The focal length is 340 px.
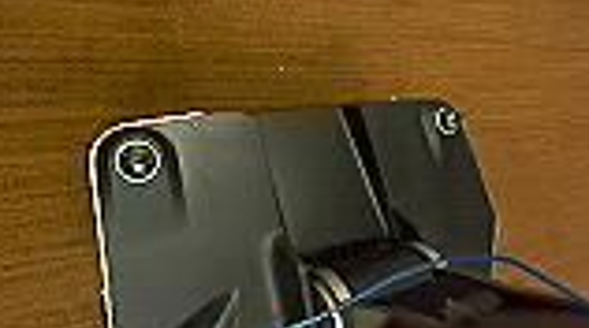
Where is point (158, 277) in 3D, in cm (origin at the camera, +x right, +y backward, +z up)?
(-16.8, -41.4, -14.1)

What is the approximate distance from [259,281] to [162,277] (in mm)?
122

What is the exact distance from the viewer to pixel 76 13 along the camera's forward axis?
691 mm

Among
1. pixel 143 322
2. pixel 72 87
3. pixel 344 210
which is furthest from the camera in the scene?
pixel 72 87

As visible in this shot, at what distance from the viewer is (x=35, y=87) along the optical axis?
0.644m

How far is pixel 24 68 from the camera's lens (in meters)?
0.639

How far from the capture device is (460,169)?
63.9 centimetres

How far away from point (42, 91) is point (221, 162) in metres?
0.455

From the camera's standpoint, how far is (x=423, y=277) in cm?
42.4

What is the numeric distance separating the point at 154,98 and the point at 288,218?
1.222 feet

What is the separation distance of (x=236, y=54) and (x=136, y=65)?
0.229 meters

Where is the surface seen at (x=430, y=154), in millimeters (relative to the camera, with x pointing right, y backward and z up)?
(246, -618, 17)

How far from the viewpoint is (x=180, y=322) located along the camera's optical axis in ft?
1.319

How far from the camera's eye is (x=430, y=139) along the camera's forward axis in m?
0.625

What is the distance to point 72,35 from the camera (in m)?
0.702

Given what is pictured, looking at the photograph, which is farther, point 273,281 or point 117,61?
point 117,61

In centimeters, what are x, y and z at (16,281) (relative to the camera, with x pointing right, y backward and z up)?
(-49.2, -58.8, -20.8)

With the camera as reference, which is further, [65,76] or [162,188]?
[65,76]

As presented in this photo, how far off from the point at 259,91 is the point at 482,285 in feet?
1.638

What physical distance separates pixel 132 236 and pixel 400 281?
0.333 meters

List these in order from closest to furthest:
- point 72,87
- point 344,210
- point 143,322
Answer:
point 143,322
point 344,210
point 72,87

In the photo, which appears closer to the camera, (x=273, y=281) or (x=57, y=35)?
(x=273, y=281)

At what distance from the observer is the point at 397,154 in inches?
23.19
